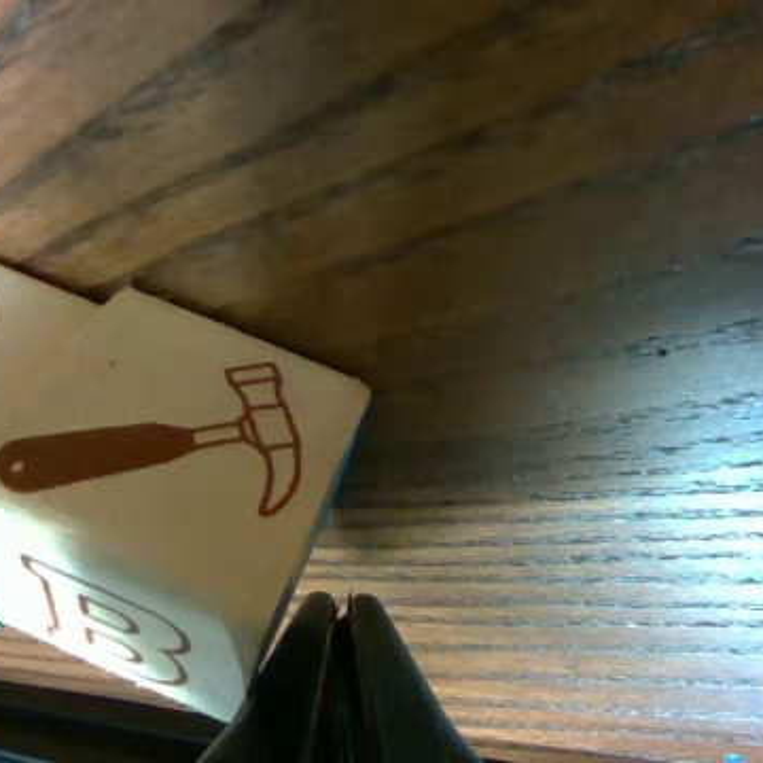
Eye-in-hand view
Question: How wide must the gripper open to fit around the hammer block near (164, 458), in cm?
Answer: approx. 3.2 centimeters

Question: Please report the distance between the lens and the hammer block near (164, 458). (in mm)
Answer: approx. 67 millimeters

